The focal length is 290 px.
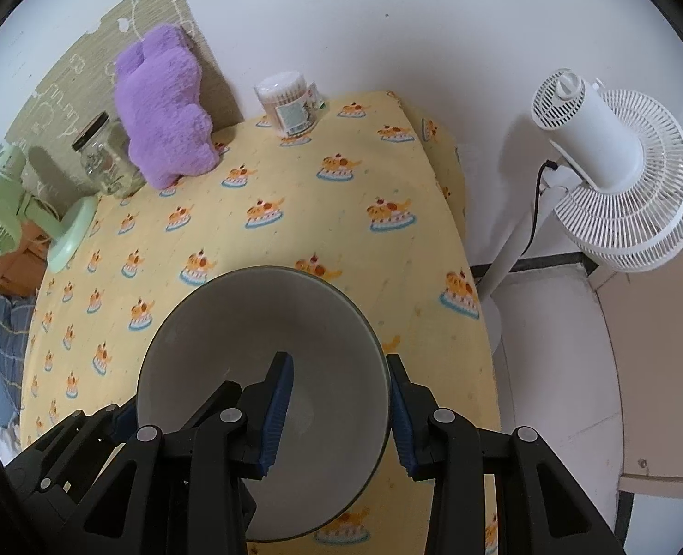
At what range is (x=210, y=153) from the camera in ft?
0.975

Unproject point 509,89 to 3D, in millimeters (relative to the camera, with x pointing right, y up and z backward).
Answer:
(265, 299, -318)

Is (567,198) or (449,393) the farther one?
(567,198)

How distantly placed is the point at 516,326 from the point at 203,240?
960mm

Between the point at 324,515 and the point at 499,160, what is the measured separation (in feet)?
1.898

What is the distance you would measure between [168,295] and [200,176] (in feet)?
0.537

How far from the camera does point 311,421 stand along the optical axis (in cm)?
12.8

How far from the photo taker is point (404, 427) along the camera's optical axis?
0.255ft

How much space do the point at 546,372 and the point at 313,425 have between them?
3.197 feet

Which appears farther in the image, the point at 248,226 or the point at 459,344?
the point at 248,226

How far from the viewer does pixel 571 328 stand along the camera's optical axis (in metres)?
0.778

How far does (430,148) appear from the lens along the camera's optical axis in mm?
398

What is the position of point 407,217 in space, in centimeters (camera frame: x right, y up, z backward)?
(5.4, 4.9, -22.5)

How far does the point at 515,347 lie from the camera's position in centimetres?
80.9

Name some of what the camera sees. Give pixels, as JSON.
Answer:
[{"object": "white floor fan", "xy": [615, 176]}]

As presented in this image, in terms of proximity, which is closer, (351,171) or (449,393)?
(449,393)

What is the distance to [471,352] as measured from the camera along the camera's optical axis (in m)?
0.171

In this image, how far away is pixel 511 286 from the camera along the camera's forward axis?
0.896 meters
